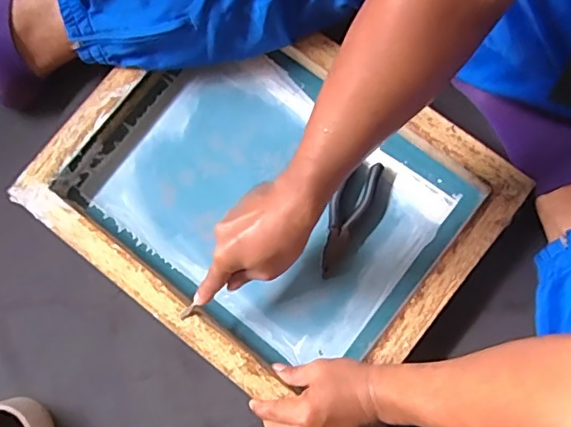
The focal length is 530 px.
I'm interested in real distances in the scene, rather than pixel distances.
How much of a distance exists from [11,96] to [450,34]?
19.84 inches

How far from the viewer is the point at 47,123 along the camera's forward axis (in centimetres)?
66.0

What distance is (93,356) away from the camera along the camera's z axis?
0.626m

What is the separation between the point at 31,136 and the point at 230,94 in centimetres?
24.2

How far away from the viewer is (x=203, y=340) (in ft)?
1.940

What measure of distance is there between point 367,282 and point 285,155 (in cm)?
18.0

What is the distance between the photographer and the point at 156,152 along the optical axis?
653mm

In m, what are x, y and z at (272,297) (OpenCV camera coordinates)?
(-0.015, 0.098, 0.622)

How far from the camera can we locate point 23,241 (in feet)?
2.067

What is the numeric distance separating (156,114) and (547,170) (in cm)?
45.6

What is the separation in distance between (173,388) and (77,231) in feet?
0.695

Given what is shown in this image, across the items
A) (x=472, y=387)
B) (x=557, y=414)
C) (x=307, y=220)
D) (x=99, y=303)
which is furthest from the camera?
(x=99, y=303)

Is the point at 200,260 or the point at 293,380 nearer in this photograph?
the point at 293,380

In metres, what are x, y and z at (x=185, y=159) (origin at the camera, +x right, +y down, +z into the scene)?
(-0.121, -0.065, 0.653)

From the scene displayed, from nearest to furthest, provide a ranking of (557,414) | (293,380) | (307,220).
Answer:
(557,414) → (307,220) → (293,380)

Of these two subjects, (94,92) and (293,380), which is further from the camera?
(94,92)

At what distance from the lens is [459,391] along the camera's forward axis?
0.419 meters

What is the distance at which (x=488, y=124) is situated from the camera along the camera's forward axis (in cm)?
58.0

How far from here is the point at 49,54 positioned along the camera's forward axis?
630 millimetres

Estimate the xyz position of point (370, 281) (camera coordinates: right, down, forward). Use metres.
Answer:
(0.098, 0.079, 0.613)

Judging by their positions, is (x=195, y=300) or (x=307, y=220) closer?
(x=307, y=220)

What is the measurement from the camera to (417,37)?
0.389 metres

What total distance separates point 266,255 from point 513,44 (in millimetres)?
311
